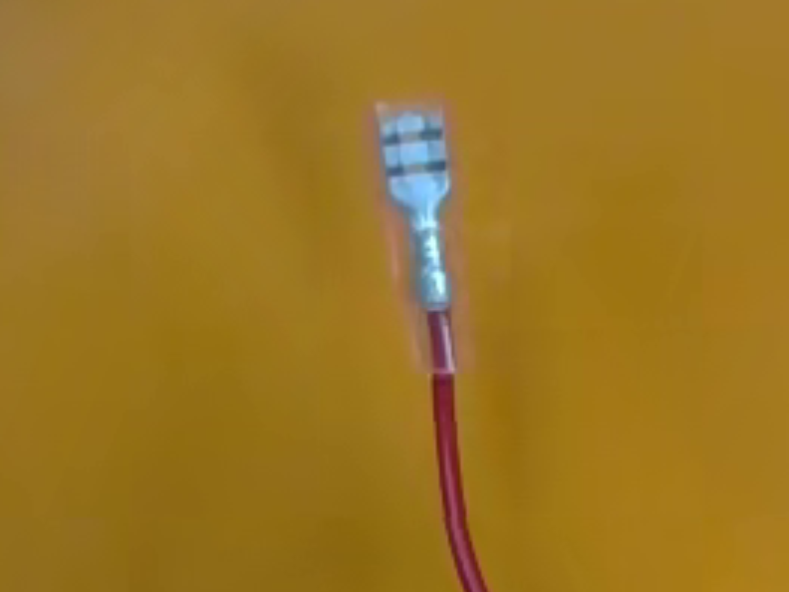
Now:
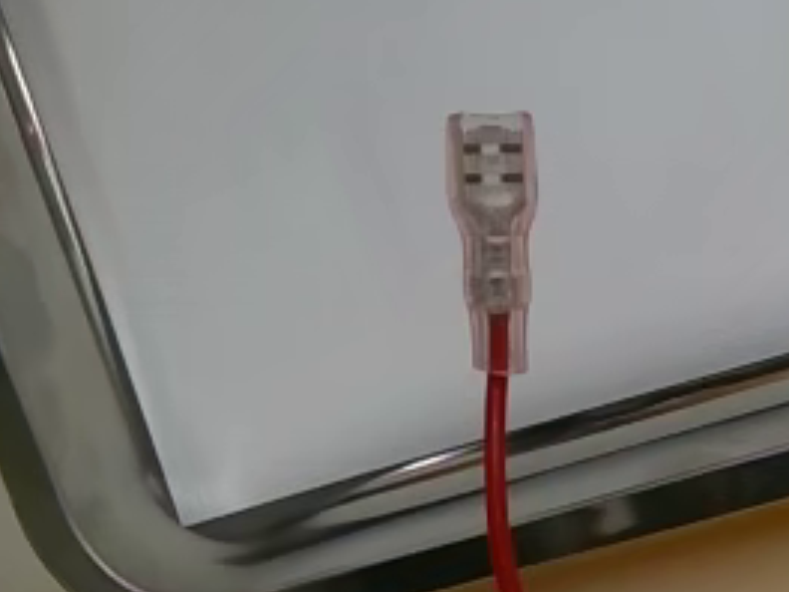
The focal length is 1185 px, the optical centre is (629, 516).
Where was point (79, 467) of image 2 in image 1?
out of view
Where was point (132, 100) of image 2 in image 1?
out of view
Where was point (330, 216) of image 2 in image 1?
out of view
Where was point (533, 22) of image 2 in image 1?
out of view
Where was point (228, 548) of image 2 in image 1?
out of view
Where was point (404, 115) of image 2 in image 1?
out of view
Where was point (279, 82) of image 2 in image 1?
out of view
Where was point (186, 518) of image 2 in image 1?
out of view
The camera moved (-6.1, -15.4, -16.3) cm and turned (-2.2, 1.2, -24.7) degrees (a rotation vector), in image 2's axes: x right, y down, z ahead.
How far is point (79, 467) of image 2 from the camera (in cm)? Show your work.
Match in image 1: out of view, so can't triangulate
Estimated depth ≈ 24.6 cm
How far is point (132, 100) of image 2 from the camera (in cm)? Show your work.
Match in image 1: out of view, so can't triangulate
Estimated depth ≈ 24.6 cm
